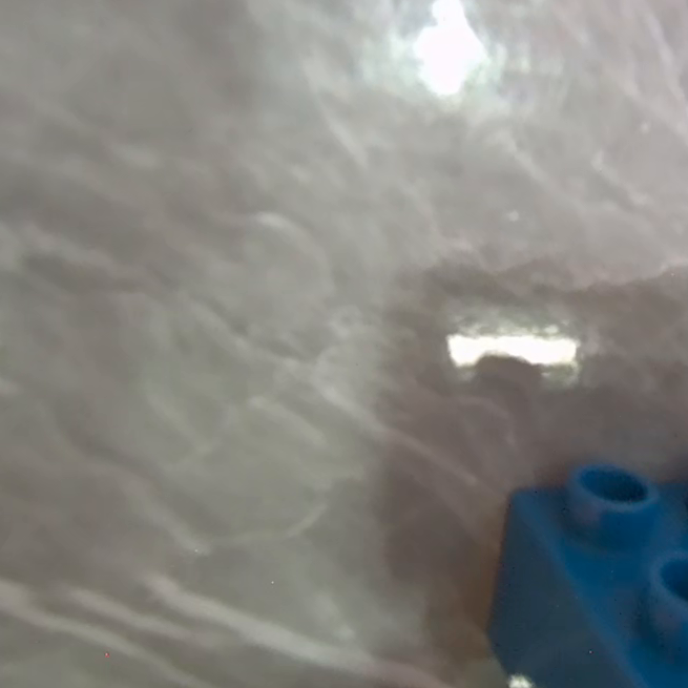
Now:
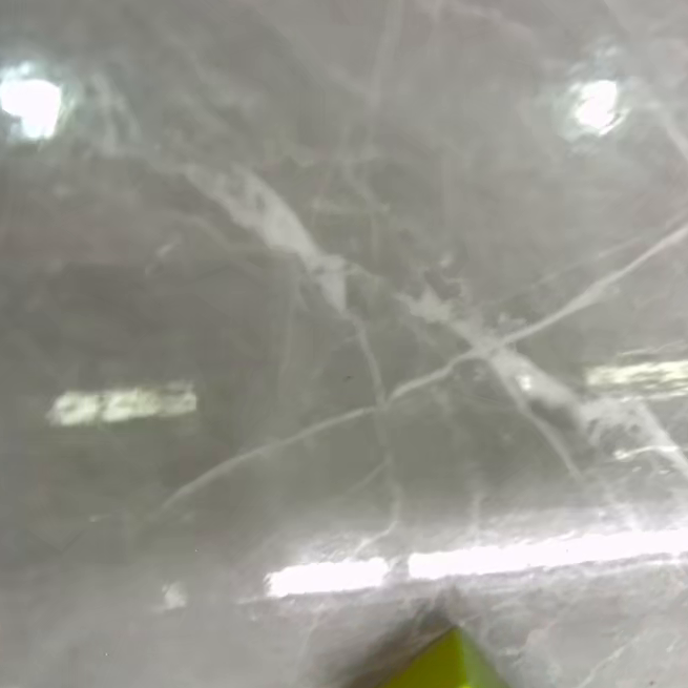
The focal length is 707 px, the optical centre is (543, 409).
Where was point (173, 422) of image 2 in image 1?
out of view
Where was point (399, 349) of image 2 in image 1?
out of view
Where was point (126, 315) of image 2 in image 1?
out of view
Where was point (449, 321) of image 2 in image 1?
out of view
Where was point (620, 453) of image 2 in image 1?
out of view
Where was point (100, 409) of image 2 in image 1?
out of view
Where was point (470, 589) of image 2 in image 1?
out of view
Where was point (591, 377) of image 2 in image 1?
out of view
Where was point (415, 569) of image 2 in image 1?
out of view
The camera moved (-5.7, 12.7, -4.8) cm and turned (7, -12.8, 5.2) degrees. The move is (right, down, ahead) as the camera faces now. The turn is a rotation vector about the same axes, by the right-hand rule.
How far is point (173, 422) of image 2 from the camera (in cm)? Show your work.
Match in image 1: out of view, so can't triangulate
Depth by eye ≈ 12.5 cm
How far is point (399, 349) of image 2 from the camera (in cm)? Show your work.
Match in image 1: out of view, so can't triangulate
Depth by eye ≈ 13.0 cm
